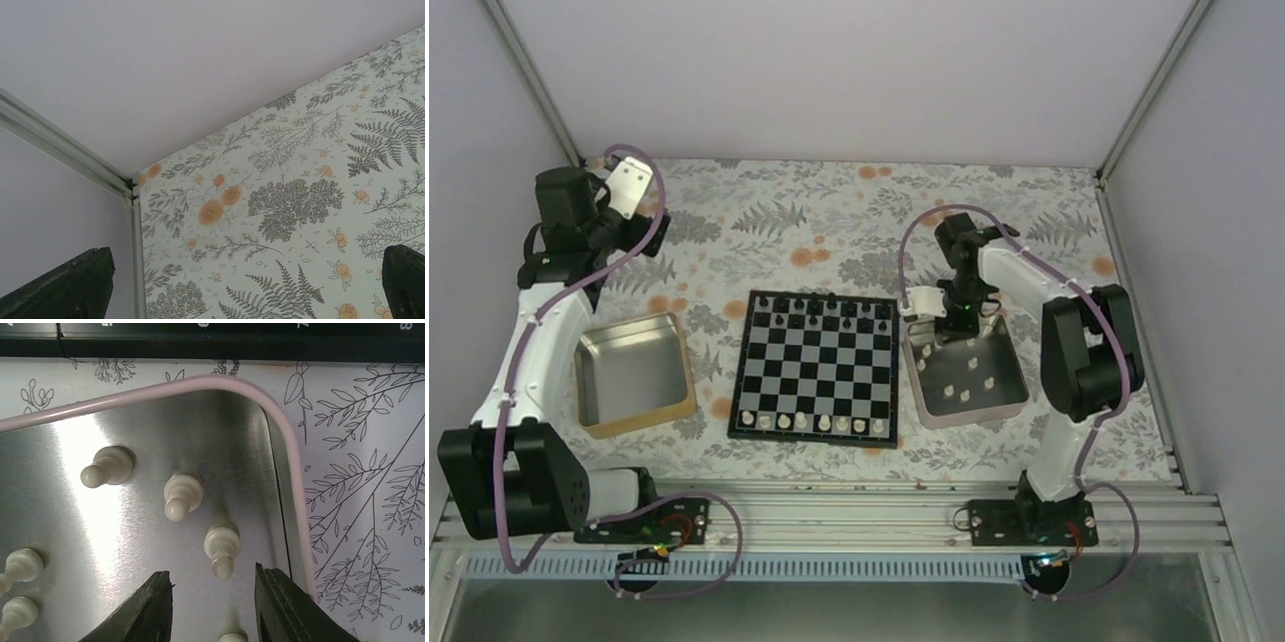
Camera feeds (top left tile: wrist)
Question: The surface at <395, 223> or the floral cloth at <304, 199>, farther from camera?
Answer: I think the floral cloth at <304, 199>.

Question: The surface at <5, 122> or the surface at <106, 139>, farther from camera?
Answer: I think the surface at <106, 139>.

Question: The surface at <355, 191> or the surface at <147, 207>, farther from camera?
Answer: I think the surface at <147, 207>.

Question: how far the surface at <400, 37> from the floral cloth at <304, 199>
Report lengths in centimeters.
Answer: Straight line: 32.0 cm.

